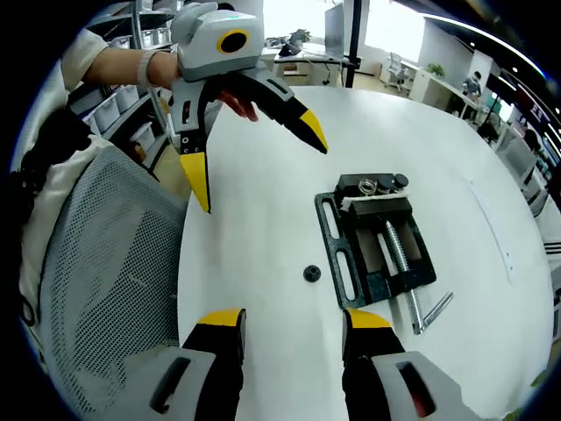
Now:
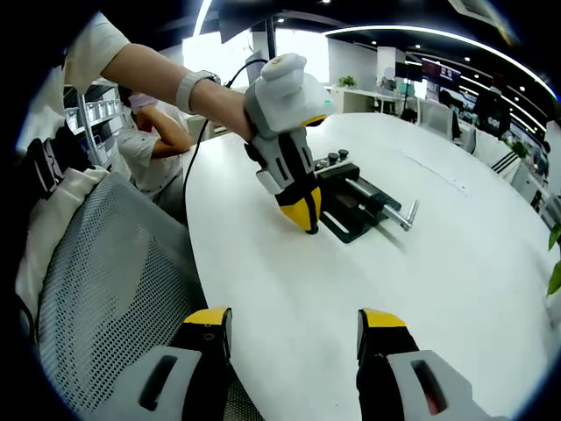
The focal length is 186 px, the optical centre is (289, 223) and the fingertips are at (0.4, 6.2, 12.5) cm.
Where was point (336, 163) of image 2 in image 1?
[385, 193]
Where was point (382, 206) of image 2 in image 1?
[406, 290]
